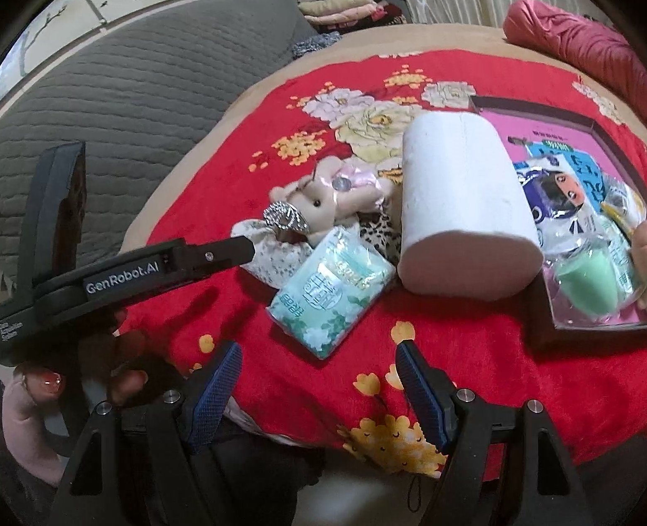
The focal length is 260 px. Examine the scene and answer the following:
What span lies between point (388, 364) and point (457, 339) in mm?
47

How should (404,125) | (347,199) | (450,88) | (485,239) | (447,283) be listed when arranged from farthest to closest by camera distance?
(450,88) > (404,125) > (347,199) > (447,283) > (485,239)

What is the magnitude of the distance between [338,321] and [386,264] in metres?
0.049

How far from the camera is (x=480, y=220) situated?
10.7 centimetres

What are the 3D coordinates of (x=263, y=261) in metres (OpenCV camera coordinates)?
(-0.045, -0.002, 0.189)

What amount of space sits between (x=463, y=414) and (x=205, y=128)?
2.929ft

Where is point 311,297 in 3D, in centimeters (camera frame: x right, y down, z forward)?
(-0.8, 2.2, 16.0)

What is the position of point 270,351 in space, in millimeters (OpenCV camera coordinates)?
(-40, 67, 184)

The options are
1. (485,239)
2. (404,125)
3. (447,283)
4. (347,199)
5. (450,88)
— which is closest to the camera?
(485,239)

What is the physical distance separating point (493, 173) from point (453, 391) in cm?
12.1

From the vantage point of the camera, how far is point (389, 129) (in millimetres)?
309

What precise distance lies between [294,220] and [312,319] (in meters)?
0.068

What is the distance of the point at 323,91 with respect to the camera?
476 mm

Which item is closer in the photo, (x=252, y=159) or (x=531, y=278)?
(x=531, y=278)

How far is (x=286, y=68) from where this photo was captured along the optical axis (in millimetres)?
845

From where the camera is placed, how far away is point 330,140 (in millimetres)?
334

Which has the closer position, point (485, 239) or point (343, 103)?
point (485, 239)

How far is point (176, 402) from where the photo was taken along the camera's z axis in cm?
6.6

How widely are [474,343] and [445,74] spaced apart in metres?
0.514

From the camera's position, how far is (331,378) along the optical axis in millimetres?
158

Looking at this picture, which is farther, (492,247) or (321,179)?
(321,179)

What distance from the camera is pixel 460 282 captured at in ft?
0.470

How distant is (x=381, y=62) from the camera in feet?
1.597
